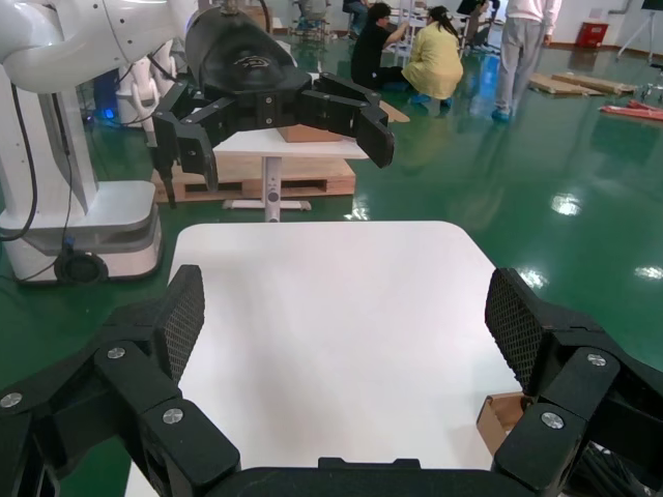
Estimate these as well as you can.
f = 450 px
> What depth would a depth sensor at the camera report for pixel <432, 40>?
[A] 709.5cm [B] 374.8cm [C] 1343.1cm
B
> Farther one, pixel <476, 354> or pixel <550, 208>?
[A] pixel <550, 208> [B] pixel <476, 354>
A
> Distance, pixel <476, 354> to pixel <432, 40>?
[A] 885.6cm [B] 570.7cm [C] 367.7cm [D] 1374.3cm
C
